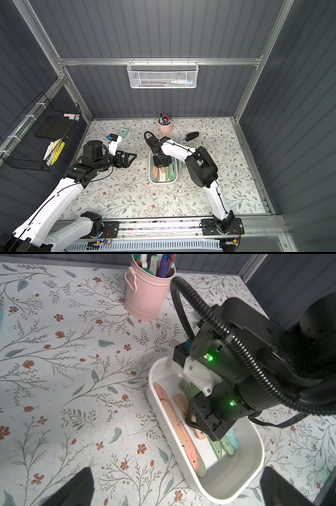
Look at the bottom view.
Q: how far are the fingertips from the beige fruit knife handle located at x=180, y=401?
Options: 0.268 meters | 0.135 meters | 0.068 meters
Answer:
0.268 meters
